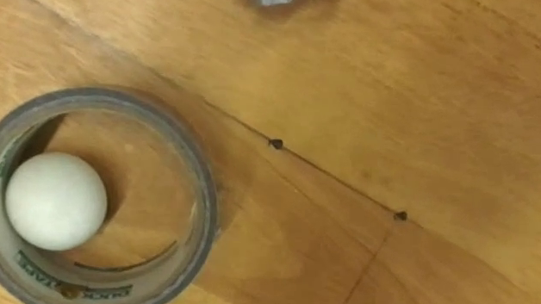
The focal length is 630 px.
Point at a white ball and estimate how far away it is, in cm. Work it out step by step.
Position in the image: (53, 188)
Edges: (5, 201), (107, 201)
Span in pixels = 107 - 5 = 102 px
Physical span ~ 3.9 cm
Distance from the camera = focal length * physical span / span in pixels = 630 * 3.9 / 102 = 24.1 cm
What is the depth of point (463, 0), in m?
0.271
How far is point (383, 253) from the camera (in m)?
0.300
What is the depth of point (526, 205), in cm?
29.9
